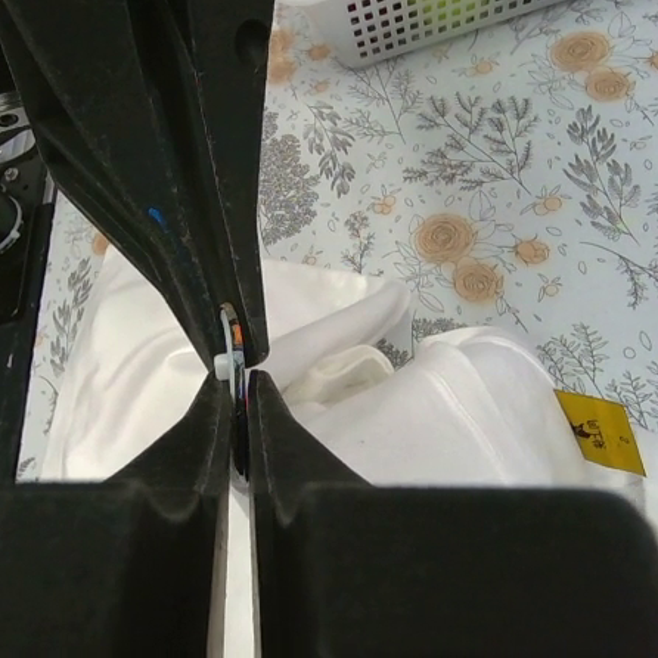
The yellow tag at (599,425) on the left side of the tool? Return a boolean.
false

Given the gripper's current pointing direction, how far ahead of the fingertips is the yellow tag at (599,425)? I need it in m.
approximately 0.04 m

